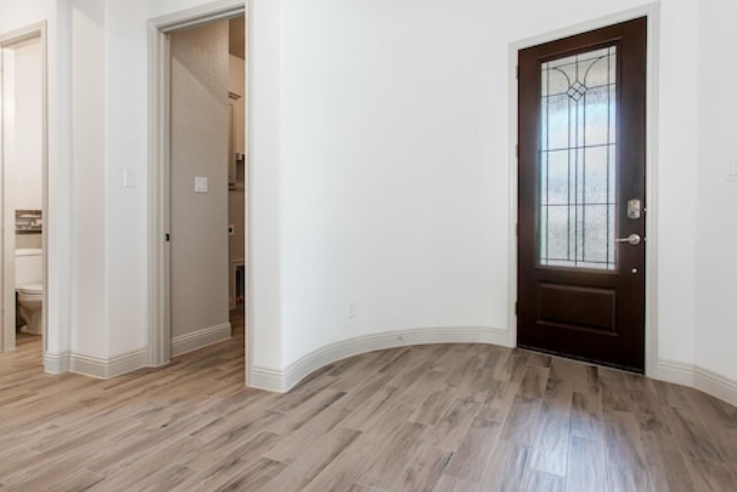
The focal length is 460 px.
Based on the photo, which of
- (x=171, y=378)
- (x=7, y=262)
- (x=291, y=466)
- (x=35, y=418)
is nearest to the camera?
(x=291, y=466)

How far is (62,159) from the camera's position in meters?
3.01

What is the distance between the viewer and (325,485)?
174cm

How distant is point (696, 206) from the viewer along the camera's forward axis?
2.65 meters

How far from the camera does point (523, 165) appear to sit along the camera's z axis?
131 inches

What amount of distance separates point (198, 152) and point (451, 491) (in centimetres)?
287

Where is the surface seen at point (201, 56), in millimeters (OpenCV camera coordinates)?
(-1270, -1446, 3431)

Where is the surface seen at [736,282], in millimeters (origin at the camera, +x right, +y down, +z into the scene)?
(1958, 191, 2389)

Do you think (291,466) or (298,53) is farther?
(298,53)

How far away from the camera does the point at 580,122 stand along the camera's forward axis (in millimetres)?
3080

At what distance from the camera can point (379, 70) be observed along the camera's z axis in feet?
11.0

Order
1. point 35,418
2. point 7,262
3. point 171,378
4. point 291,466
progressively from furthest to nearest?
point 7,262, point 171,378, point 35,418, point 291,466

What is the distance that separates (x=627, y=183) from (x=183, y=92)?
123 inches

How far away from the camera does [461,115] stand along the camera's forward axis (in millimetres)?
3515

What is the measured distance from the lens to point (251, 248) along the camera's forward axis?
2.74 m

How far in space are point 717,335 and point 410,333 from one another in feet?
6.43

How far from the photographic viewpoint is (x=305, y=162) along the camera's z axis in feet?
9.46

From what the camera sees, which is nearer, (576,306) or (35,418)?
(35,418)

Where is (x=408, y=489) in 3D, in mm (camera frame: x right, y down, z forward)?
(149, 895, 1710)

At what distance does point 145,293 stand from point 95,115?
1.19m

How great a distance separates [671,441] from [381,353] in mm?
1849

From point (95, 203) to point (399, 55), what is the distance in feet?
7.74

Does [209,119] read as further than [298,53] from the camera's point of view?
Yes
